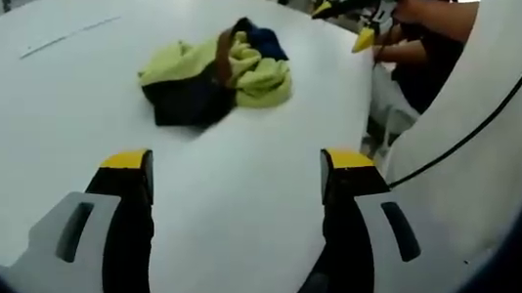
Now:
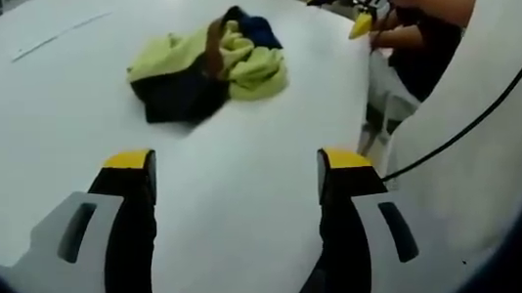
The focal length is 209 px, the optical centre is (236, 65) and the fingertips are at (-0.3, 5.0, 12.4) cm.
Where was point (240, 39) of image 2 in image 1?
[249, 49]
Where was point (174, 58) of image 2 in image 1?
[185, 65]
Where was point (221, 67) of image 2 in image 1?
[229, 76]
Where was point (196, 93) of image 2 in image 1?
[205, 99]
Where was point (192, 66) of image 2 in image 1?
[202, 74]
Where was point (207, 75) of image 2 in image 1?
[217, 83]
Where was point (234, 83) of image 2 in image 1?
[240, 91]
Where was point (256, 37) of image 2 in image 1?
[264, 48]
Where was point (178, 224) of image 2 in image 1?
[181, 224]
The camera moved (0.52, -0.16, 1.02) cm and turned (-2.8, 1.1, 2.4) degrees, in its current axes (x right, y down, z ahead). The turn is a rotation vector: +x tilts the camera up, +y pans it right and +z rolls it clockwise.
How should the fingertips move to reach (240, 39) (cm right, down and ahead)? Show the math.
In image 1: (249, 49)
Lens distortion: small
Without the rotation = (249, 49) rotated by (2.8, -1.1, -2.4) degrees = (244, 38)
Parallax in x = 244 − 240 = 4 px, too small to triangulate
Estimated depth ≈ 29.1 cm
Right of the camera ≈ 0.7 cm
Down from the camera ≈ -3.7 cm
From the fingertips = (right, down, depth) − fingertips = (0.7, -3.7, 29.1) − (-0.3, 5.0, 12.4) = (1.0, -8.7, 16.7) cm
Would closing now pinch that exact spot? no
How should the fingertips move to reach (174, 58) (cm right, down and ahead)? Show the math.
In image 1: (185, 65)
Lens distortion: small
Without the rotation = (185, 65) rotated by (2.8, -1.1, -2.4) degrees = (181, 57)
Parallax in x = 181 − 174 = 7 px, too small to triangulate
Estimated depth ≈ 24.5 cm
Right of the camera ≈ -7.5 cm
Down from the camera ≈ -0.9 cm
From the fingertips = (right, down, depth) − fingertips = (-7.5, -0.9, 24.5) − (-0.3, 5.0, 12.4) = (-7.2, -5.9, 12.1) cm
Would closing now pinch that exact spot? no
